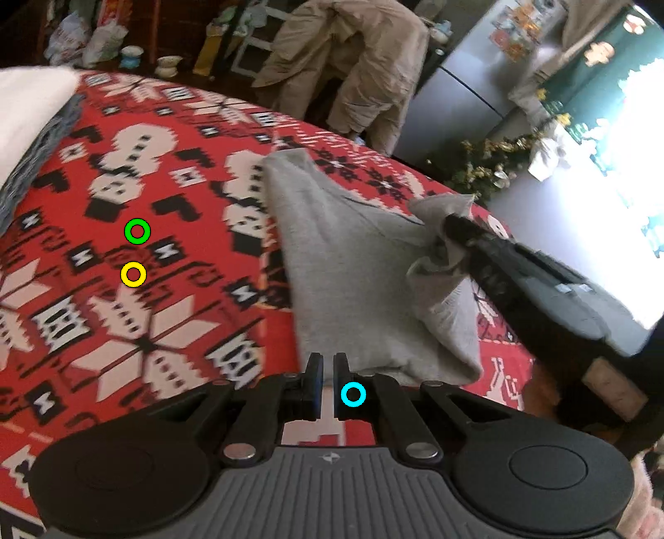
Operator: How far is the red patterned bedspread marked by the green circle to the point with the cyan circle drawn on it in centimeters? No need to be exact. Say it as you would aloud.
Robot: Twenty-one centimetres.
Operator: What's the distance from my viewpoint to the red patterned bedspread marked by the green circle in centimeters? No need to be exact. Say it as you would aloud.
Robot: Twenty centimetres.
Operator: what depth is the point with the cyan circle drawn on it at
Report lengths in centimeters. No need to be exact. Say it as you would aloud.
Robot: Ten centimetres.
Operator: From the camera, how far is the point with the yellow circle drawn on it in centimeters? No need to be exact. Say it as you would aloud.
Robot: Nineteen centimetres.
